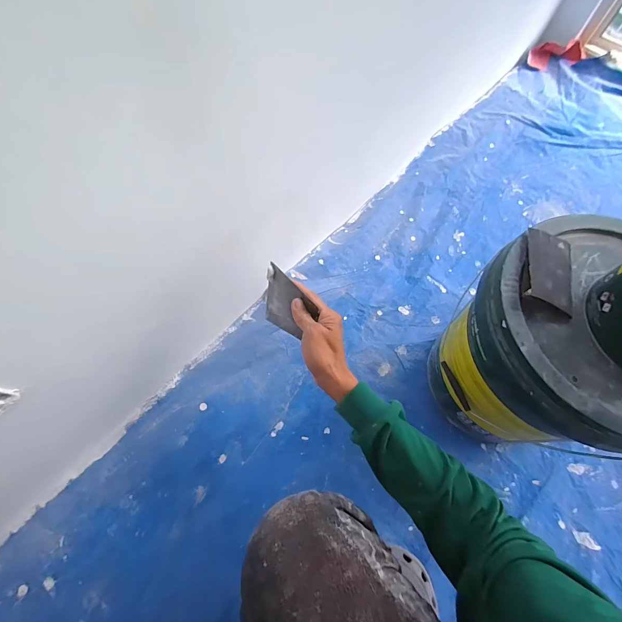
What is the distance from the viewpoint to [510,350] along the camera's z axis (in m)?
0.39

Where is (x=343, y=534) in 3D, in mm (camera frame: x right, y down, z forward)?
(28, 195, 278)

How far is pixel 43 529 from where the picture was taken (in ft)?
1.78

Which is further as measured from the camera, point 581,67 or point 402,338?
point 581,67

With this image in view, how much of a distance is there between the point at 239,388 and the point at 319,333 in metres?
0.31

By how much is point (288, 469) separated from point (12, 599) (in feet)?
1.53

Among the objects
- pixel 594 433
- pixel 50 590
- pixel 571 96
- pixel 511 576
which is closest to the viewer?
pixel 511 576

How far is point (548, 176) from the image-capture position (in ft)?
3.16

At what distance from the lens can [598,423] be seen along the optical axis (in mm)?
345

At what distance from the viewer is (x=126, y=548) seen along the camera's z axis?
0.54 m

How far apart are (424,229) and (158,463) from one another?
789 mm

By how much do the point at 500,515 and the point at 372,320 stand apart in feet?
1.50

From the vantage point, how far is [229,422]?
0.62 meters

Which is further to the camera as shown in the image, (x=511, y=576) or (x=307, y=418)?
(x=307, y=418)

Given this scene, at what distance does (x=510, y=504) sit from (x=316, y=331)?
1.693ft

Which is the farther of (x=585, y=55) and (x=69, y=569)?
(x=585, y=55)

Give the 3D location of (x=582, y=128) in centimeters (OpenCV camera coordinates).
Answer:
(84.7, -56.7, 105.4)

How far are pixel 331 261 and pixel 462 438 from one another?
0.47m

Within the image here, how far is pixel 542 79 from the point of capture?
115.5cm

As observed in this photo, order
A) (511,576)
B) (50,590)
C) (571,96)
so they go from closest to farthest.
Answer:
(511,576) < (50,590) < (571,96)

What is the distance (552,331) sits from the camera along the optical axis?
406 millimetres

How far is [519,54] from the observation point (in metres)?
1.11

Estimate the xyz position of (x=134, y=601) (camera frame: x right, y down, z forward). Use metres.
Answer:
(-0.284, 0.467, 0.510)
